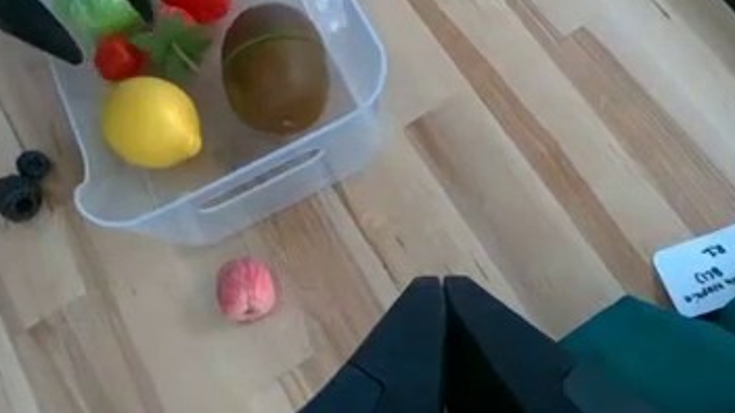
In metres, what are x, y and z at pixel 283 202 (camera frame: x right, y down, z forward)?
(-0.042, -0.002, 0.349)

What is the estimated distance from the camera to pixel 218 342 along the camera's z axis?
0.337m

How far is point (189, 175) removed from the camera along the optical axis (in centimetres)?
36.4

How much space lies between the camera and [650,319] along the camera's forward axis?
29.5cm

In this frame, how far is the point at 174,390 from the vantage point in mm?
331

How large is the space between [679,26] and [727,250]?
127 millimetres

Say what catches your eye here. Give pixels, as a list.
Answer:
- clear tupperware (308, 124)

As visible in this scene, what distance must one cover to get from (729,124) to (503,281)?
147mm

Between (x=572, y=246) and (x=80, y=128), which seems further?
(x=80, y=128)

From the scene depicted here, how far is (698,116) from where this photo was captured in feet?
1.160

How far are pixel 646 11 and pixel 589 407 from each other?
1.182 ft

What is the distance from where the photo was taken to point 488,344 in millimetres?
80

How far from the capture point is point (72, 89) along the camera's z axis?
1.266 ft

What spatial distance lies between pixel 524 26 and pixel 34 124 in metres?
0.279

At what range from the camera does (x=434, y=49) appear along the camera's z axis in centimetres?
37.6

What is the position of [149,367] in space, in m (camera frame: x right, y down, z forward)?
(-0.106, 0.078, 0.336)
